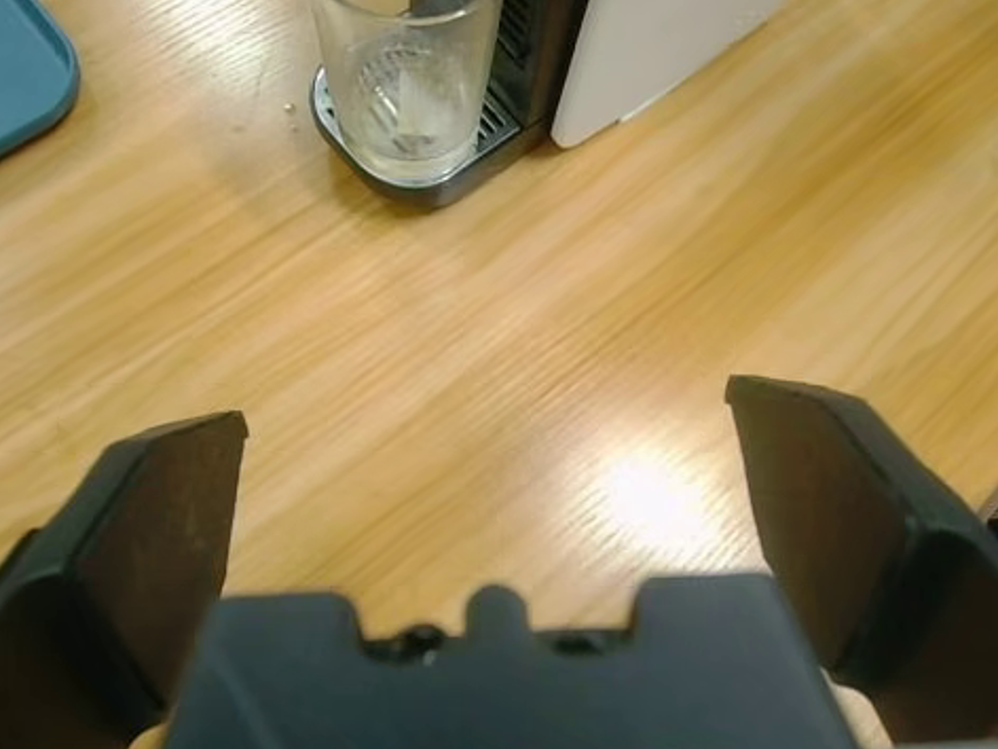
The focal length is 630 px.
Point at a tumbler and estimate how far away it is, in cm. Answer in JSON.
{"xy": [407, 28], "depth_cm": 21.0}
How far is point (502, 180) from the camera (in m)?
0.320
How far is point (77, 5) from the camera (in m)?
0.312
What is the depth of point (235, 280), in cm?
29.2
